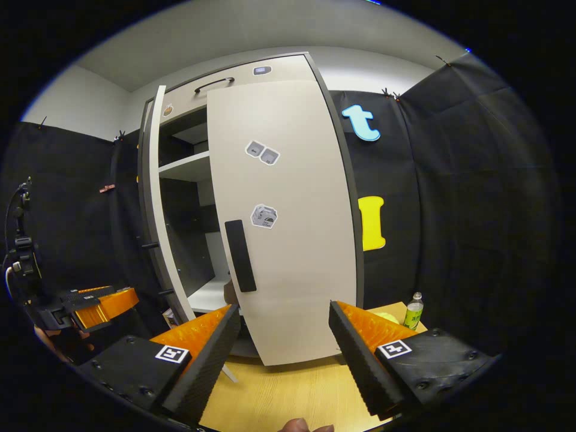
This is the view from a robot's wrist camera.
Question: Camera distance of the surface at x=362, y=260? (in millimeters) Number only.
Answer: 370

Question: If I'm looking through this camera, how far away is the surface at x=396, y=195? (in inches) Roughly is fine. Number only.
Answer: 39

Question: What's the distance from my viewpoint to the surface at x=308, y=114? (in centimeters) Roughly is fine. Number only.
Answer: 36

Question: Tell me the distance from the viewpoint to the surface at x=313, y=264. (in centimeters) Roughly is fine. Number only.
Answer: 37

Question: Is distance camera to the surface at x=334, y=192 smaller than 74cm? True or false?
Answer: true

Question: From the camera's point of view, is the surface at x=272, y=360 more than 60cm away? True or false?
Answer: false

